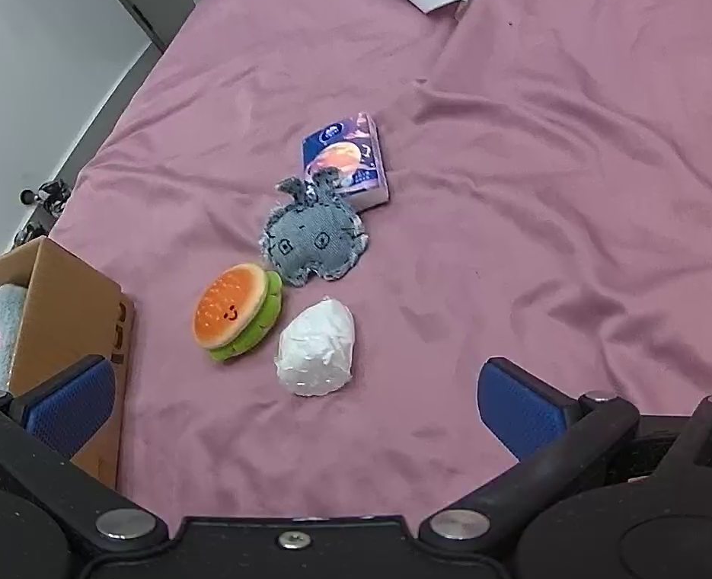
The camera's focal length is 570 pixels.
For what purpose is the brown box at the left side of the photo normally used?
Storing or transporting items

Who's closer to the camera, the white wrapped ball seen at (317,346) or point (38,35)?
Of the white wrapped ball seen at (317,346) and point (38,35), the camera is closer to the white wrapped ball seen at (317,346).

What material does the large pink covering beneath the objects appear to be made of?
It appears to be made of soft woven fabric.

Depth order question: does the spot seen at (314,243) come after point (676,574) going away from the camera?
Yes

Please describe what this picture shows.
The picture shows a gripper with blue pads above a wrinkled pink cloth, on which lie a toy burger with a smiling face, a grey fabric toy with frayed edges, a white wrapped bundle and a small purple and blue packet, with a cardboard box at the left.

